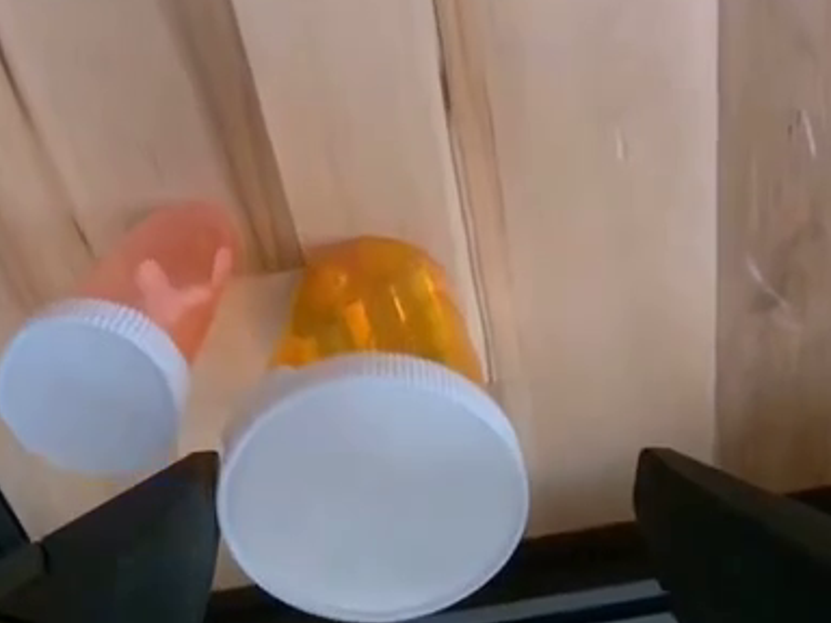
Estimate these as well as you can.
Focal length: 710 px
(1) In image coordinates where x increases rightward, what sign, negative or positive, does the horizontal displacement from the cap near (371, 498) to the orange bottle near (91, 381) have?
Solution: Negative
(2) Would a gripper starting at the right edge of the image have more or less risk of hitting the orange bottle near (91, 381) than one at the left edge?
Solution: Less
